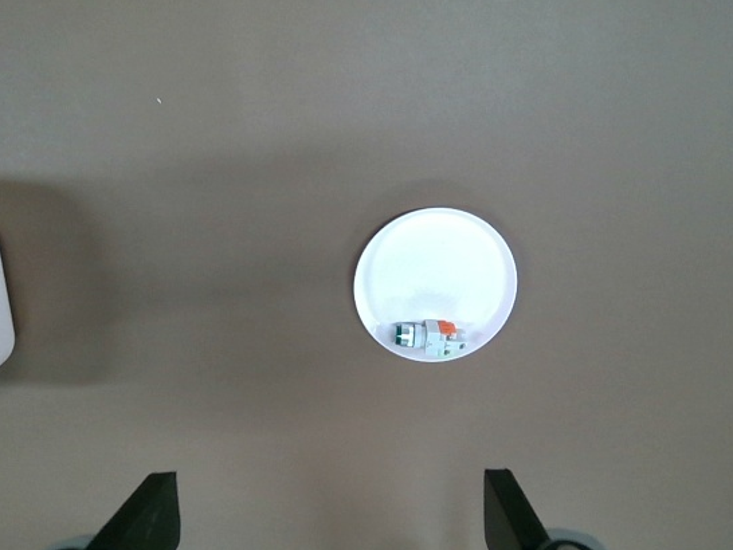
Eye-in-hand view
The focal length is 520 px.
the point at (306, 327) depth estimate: 0.622 meters
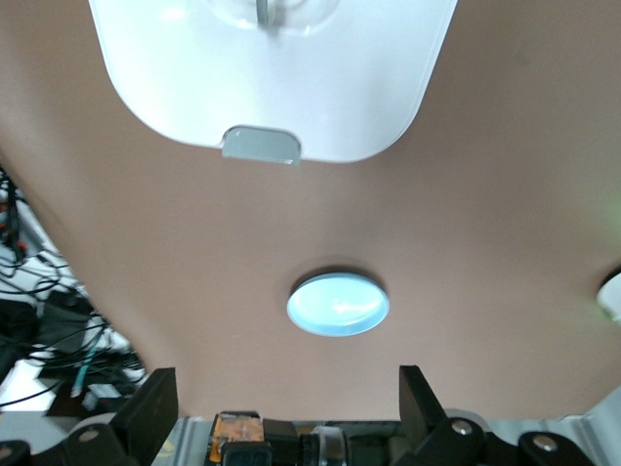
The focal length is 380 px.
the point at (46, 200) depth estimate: 0.569 meters
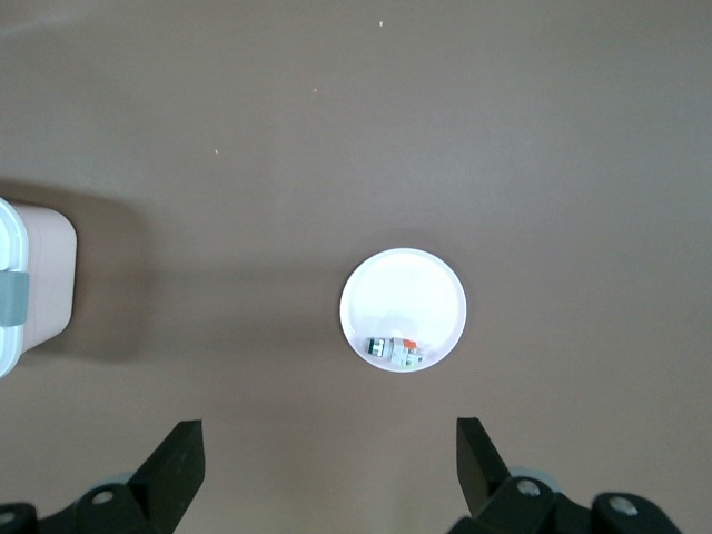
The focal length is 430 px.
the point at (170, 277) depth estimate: 0.648 meters
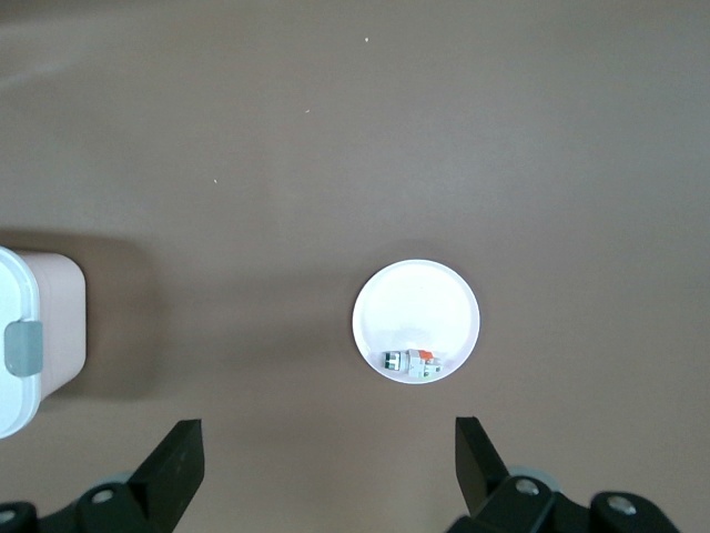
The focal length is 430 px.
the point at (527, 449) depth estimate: 0.659 meters
